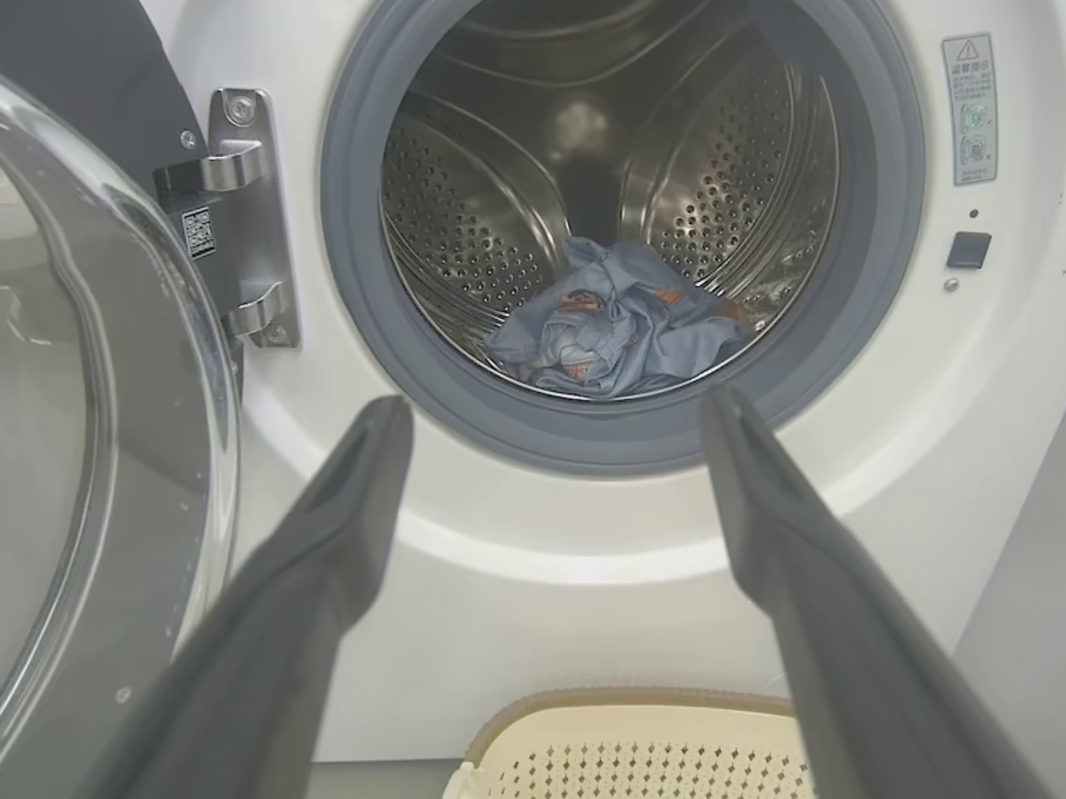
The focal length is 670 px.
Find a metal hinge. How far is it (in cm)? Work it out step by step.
Location: (218, 189)
Opposite edges: (209, 108), (239, 336)
Apparent size = √((239 − 209)² + (336 − 108)²) = 230 px
Real size ≈ 11.2 cm
Distance = focal length × real size / apparent size = 670 × 11.2 / 230 = 32.6 cm
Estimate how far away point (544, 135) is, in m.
0.685
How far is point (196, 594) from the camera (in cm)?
22.1
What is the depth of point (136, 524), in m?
0.236
